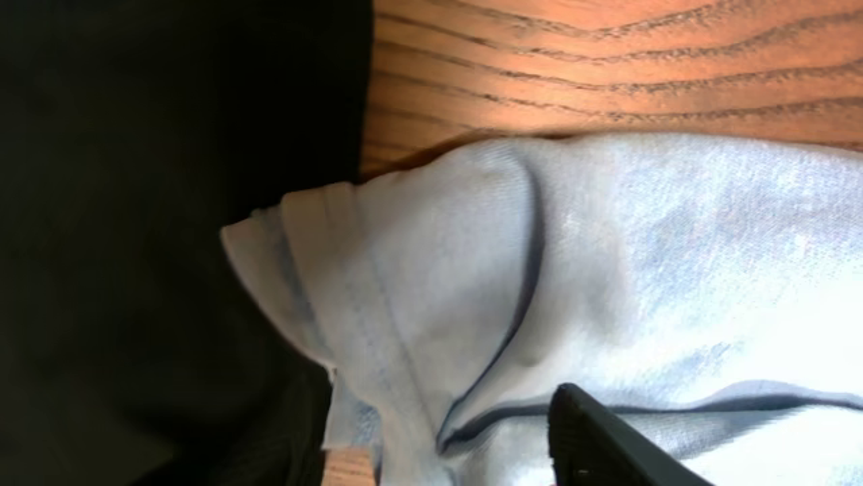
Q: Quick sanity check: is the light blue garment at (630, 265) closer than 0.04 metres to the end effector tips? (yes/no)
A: no
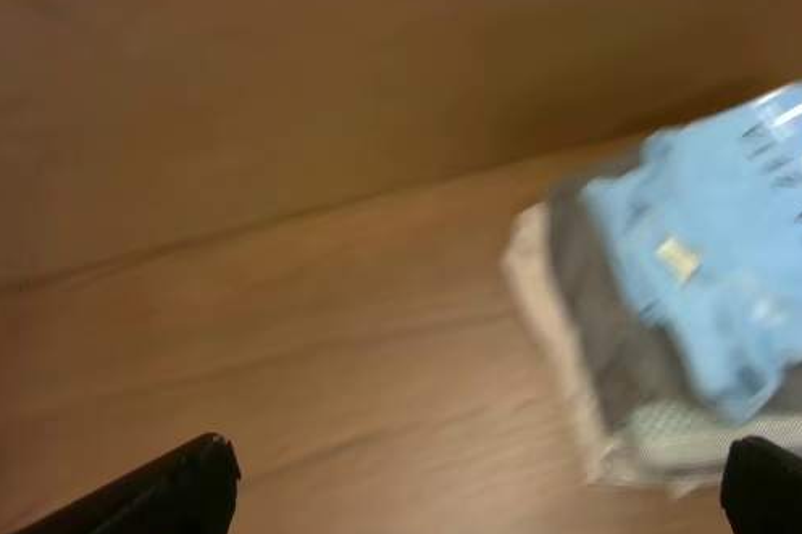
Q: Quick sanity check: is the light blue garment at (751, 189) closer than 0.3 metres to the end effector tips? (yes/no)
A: no
